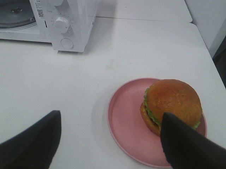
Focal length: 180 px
Question: The gripper needs to line up with the burger seen at (x=171, y=100); what side-to-side move does that take in cm? Return JSON. Count right as positive.
Answer: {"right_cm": 10.2}

Question: How big is the gap between the gripper tips and the pink plate seen at (x=126, y=116) in cm? Return JSON.
Answer: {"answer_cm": 27.0}

